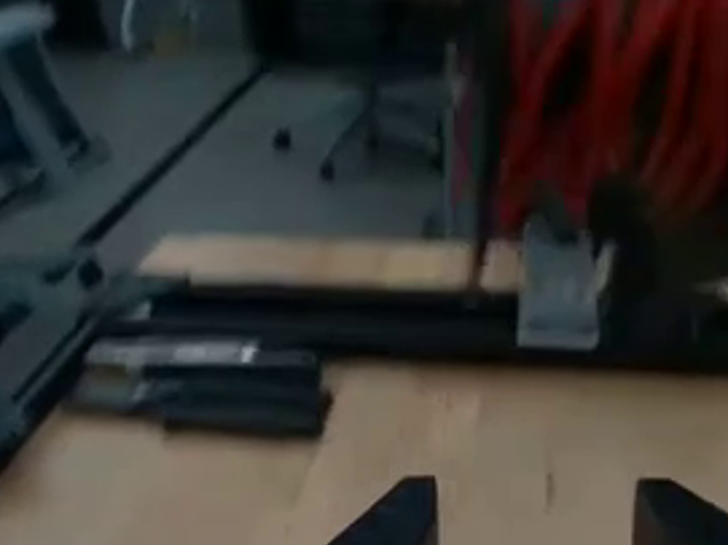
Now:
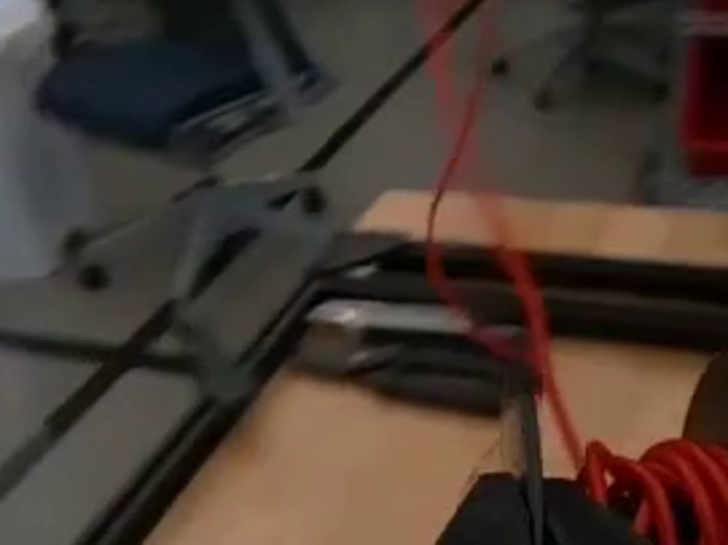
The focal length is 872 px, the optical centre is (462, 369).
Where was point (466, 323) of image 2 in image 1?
[251, 352]
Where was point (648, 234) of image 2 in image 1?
[425, 266]
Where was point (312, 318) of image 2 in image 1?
[90, 357]
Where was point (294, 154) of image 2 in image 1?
[66, 228]
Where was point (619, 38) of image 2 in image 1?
[396, 114]
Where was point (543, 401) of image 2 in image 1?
[332, 420]
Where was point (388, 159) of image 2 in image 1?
[170, 231]
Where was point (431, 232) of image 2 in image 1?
[210, 271]
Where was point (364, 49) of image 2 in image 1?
[139, 123]
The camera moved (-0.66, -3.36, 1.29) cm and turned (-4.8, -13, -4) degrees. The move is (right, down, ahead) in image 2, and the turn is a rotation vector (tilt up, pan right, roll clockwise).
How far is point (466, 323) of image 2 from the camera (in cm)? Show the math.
Match in image 1: (251, 352)
Lens distortion: small
Corrected for the turn = (251, 352) rotated by (4.8, 13, 4) degrees = (456, 272)
Shift in y = 272 - 323 = -51 px
Pixels from centre = 272 - 369 = -97 px
Depth = (focal length * move down - pixels from centre * move ahead) / shift = (872 * (-3.36) - (-97) * 1.29) / (-51) = (-2929.92 - (-125.13)) / (-51) = -2804.79 / (-51) = 55.0 cm
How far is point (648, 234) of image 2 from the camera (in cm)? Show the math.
Match in image 1: (425, 266)
Lens distortion: small
Corrected for the turn = (425, 266) rotated by (4.8, 13, 4) degrees = (636, 193)
Shift in y = 193 - 234 = -41 px
Pixels from centre = 193 - 369 = -176 px
Depth = (focal length * move down - pixels from centre * move ahead) / shift = (872 * (-3.36) - (-176) * 1.29) / (-41) = (-2929.92 - (-227.04)) / (-41) = -2702.88 / (-41) = 65.9 cm
